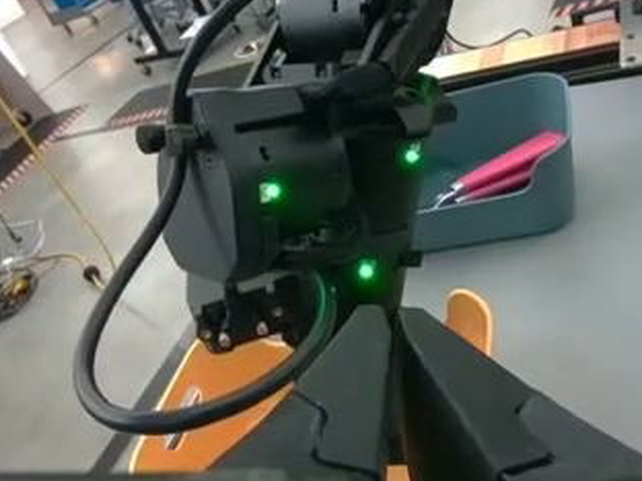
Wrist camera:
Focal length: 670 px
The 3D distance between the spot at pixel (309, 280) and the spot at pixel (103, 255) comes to 2717 millimetres.
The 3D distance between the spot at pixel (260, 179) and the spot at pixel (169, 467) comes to 223 millimetres.
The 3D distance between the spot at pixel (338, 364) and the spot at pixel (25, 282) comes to 3089 millimetres.
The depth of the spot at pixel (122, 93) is 4776 millimetres.
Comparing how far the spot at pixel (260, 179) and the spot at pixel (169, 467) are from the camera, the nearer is the spot at pixel (260, 179).
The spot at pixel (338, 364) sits 82 millimetres from the camera.
